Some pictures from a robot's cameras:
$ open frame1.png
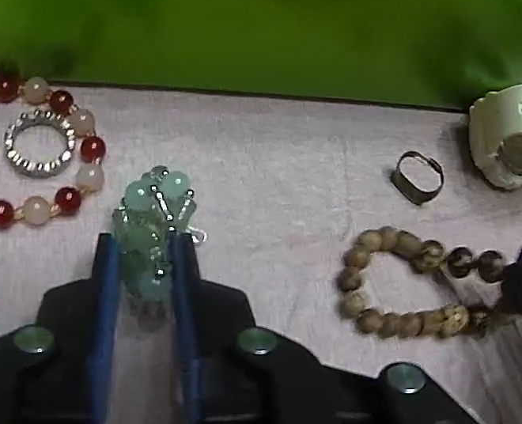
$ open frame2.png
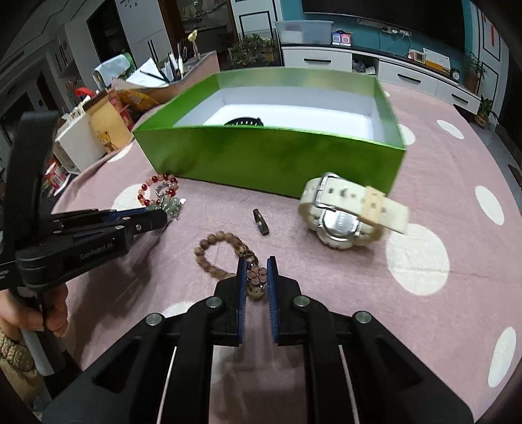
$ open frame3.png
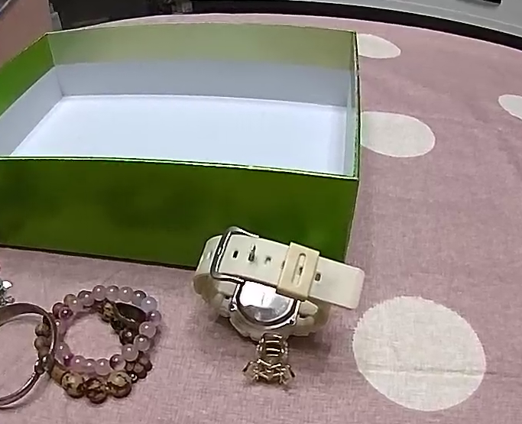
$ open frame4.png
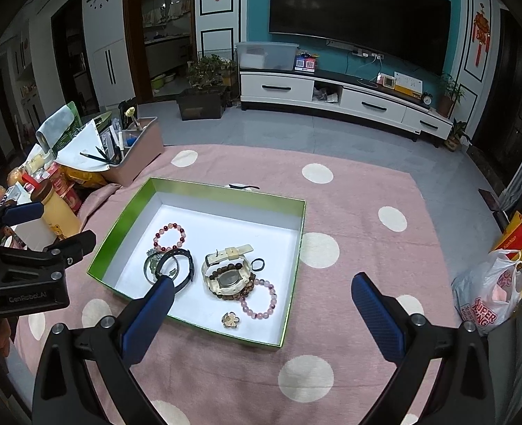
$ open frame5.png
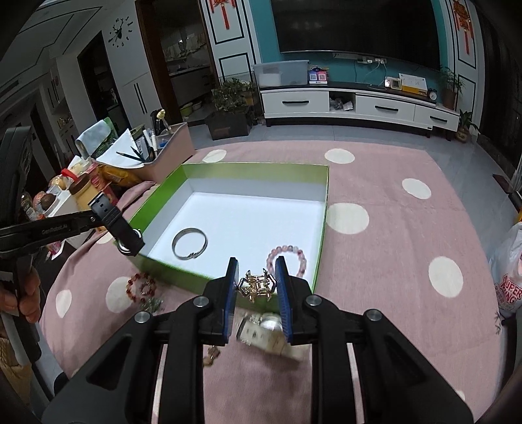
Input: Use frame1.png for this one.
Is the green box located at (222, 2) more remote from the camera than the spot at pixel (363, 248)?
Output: no
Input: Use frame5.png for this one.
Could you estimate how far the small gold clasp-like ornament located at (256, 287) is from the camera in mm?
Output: I'd estimate 125 mm.
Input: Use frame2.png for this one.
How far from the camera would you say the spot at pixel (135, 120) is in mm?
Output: Somewhere near 433 mm.
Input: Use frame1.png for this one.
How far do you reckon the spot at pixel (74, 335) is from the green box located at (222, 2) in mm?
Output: Roughly 96 mm in a straight line.
